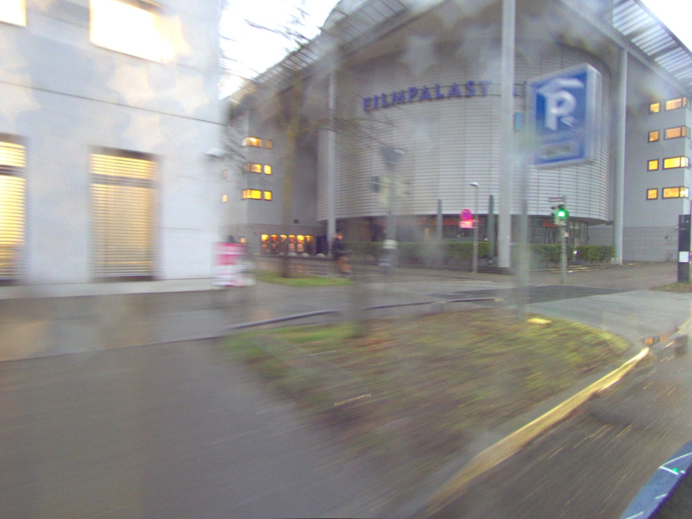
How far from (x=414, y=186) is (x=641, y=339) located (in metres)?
27.2

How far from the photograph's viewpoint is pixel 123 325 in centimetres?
634

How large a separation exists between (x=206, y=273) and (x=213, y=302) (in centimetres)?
232

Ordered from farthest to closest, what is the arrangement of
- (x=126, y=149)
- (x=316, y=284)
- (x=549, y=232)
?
(x=549, y=232), (x=316, y=284), (x=126, y=149)

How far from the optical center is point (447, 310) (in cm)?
831

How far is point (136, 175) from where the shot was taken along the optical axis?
10.3 m

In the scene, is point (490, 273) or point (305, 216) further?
point (305, 216)

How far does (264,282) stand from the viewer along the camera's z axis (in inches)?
522

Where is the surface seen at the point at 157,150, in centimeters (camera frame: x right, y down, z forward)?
(-451, -250, 1005)

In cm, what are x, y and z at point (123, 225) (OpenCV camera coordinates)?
(-541, -80, 1020)

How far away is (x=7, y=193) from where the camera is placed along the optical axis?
8434 millimetres

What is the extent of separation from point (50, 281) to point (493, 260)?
24.2m

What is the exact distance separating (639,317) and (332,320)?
23.3ft

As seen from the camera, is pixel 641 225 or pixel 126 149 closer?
pixel 126 149

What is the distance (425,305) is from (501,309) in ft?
4.99

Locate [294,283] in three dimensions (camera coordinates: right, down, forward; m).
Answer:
(-1.57, 0.69, 12.96)

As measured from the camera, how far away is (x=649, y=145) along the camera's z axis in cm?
4607

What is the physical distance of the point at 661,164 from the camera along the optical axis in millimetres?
45264

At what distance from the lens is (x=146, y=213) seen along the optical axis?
400 inches

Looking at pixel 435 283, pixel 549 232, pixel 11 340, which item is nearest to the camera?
pixel 11 340

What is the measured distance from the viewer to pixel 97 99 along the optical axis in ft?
6.00

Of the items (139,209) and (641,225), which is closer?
(139,209)

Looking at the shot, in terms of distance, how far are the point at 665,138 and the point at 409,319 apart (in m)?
50.9
